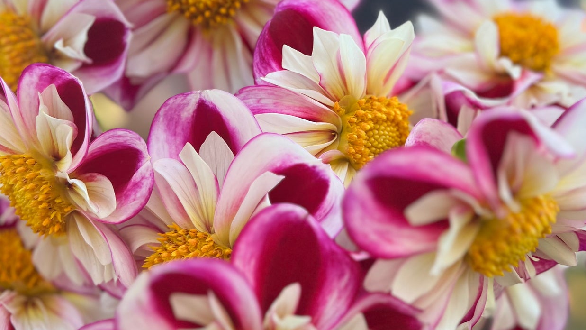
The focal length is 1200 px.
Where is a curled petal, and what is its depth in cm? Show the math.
Location: (160, 317)
Opposite edges: (116, 323), (251, 288)
Size in pixels = √((251 - 116)² + (323 - 288)²) = 139 px
True size ≈ 3.6 cm
Depth = focal length · true size / size in pixels = 1200 · 3.6 / 139 = 31.1 cm
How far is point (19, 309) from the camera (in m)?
0.378
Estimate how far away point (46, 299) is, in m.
0.387
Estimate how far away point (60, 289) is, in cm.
39.2
